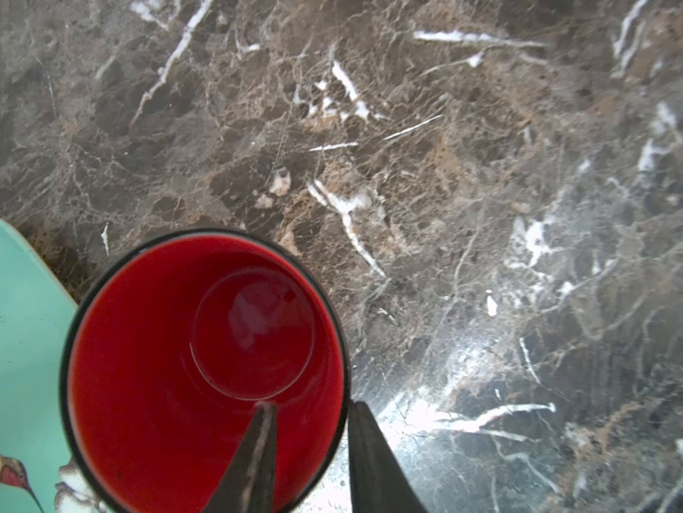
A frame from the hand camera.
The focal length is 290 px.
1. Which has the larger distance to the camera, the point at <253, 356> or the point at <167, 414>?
point at <253, 356>
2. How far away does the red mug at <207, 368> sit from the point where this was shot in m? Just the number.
0.148
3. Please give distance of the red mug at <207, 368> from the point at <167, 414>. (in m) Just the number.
0.038
